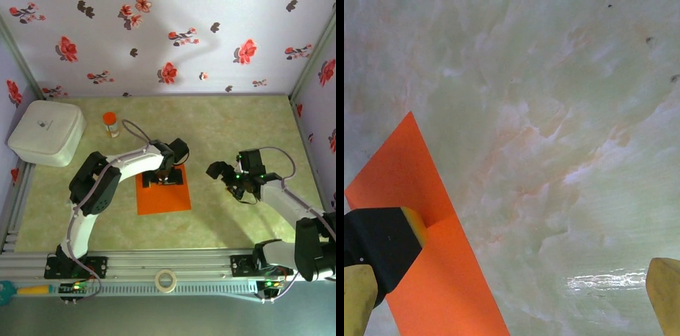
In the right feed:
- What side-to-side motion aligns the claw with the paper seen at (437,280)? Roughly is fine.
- left by 64 mm
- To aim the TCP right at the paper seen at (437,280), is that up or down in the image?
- down
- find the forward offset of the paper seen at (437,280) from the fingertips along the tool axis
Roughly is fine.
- 112 mm
